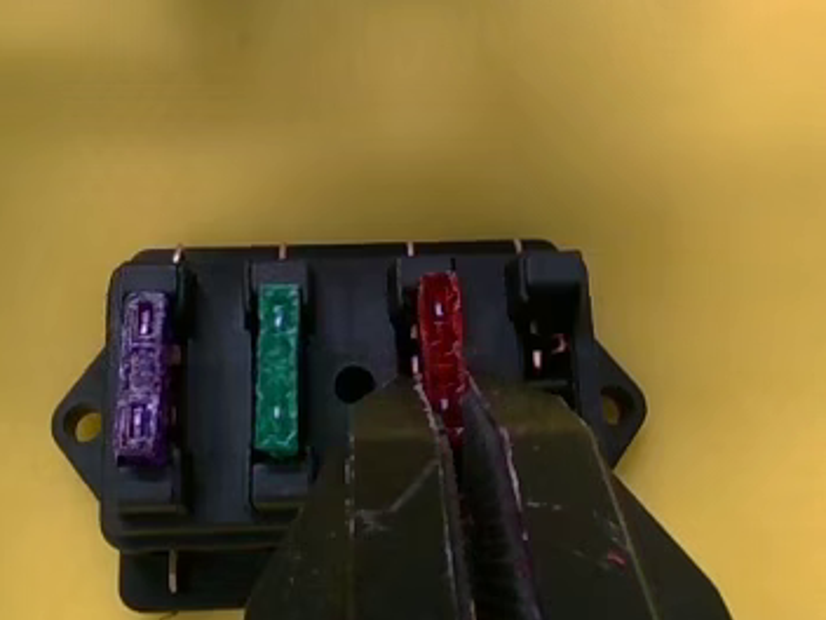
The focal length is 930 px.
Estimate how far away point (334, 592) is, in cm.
6.5
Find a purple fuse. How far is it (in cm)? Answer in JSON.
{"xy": [144, 376], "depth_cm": 11.7}
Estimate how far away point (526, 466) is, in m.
0.07
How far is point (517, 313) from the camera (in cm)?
12.8
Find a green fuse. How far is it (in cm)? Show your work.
Pixel: (278, 372)
Edge pixels: (275, 461), (280, 283)
Size in pixels = √((280 - 275)² + (461 - 283)²) = 178 px
Actual size ≈ 2.4 cm
Distance = focal length × actual size / size in pixels = 930 × 2.4 / 178 = 12.5 cm
